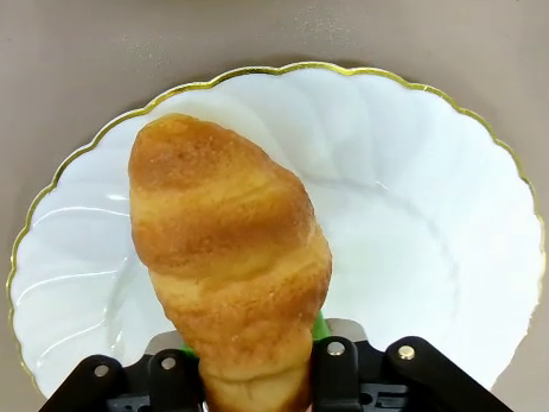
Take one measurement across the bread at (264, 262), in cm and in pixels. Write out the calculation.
True size ≈ 4.7 cm
Edge pixels: (164, 309), (324, 235)
Size in the image = sqrt((324 - 164)^2 + (309 - 235)^2) = 176 px
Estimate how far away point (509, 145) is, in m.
0.14
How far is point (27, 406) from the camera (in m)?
0.20
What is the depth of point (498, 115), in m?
0.14
